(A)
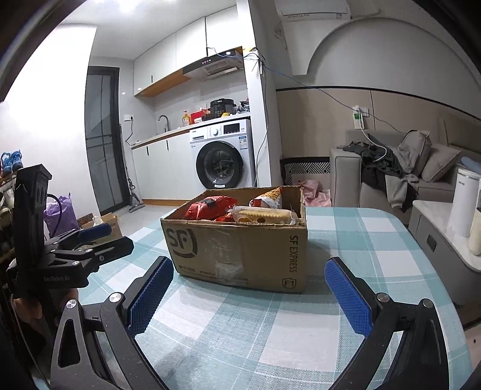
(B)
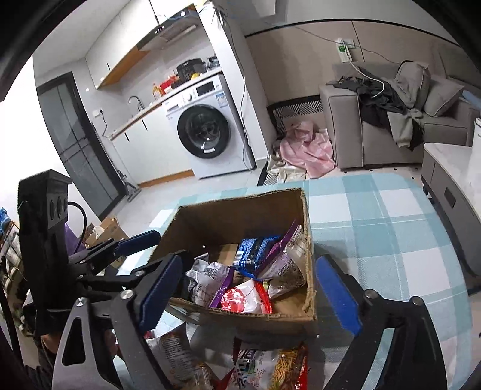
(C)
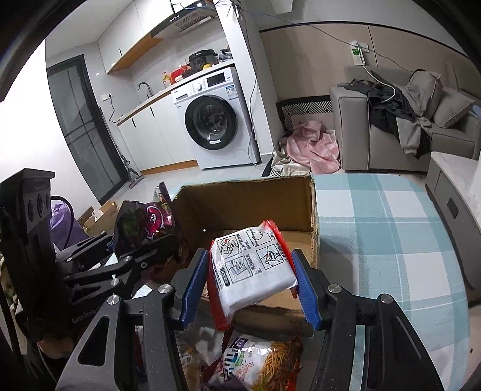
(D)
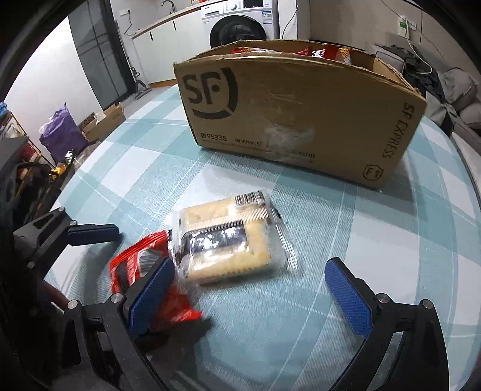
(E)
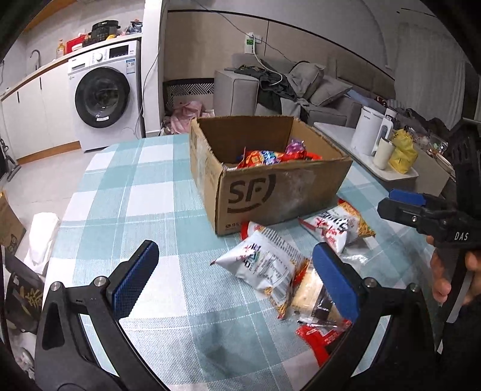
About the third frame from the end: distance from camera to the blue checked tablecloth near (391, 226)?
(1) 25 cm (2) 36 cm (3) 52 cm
1

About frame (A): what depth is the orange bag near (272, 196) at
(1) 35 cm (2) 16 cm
1

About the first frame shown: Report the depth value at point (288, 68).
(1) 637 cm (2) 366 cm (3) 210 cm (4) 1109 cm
3

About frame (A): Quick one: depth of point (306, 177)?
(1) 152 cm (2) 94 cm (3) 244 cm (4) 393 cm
3

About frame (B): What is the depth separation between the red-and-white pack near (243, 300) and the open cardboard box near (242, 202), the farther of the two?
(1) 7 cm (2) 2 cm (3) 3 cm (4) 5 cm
4

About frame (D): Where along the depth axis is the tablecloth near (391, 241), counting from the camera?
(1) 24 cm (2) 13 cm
2

